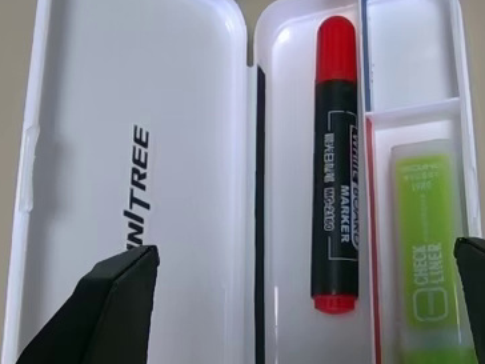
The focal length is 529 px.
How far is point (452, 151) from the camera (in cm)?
19.8
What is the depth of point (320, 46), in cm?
22.4
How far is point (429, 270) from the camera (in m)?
0.187
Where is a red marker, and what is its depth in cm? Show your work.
Position in the image: (336, 206)
Endpoints: (315, 165), (357, 165)
Apparent size = 357 - 315 = 42 px
Real size: about 1.7 cm
Depth = focal length * real size / apparent size = 529 * 1.7 / 42 = 21.4 cm
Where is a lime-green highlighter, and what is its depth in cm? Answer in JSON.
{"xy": [430, 307], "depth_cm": 18.4}
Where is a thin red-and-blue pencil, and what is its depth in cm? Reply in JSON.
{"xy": [376, 320], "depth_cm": 19.5}
